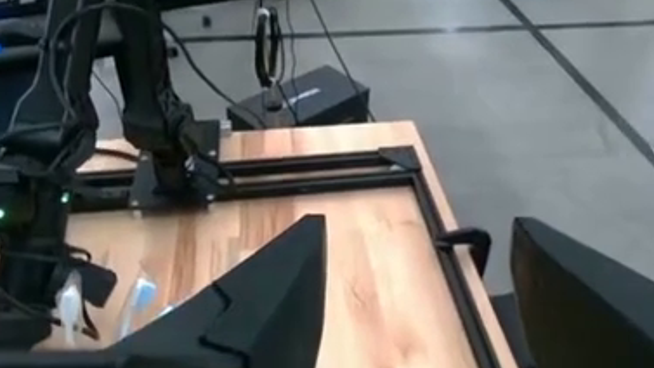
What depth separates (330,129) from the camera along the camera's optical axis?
1.020m

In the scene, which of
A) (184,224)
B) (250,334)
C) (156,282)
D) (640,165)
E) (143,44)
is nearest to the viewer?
(250,334)

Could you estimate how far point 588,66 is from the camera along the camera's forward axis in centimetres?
297.1

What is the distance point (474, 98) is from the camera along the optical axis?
9.005 feet

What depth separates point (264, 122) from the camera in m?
2.018

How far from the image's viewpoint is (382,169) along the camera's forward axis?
911mm

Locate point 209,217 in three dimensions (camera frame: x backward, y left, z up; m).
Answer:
(-0.848, 0.171, -0.048)

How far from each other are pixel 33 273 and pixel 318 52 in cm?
262.2

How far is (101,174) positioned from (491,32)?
290.3 centimetres

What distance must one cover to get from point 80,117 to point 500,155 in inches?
81.56

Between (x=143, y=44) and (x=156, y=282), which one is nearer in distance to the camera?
(x=143, y=44)

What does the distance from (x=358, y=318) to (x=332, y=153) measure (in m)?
0.313

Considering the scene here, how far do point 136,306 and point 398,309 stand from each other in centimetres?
31.7

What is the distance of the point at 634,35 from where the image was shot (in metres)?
3.267

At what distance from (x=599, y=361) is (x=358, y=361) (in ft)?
2.043

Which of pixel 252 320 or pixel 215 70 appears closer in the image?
pixel 252 320

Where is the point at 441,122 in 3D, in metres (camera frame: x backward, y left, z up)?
(-2.587, -0.538, 0.289)

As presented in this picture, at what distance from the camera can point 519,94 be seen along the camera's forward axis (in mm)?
2757

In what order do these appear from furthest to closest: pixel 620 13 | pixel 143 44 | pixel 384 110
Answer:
pixel 620 13 → pixel 384 110 → pixel 143 44

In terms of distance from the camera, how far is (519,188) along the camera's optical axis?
2.230m

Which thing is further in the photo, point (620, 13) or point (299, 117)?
point (620, 13)

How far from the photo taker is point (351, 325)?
2.312 feet

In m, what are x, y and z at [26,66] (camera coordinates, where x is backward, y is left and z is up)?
(-1.117, 0.581, 0.229)
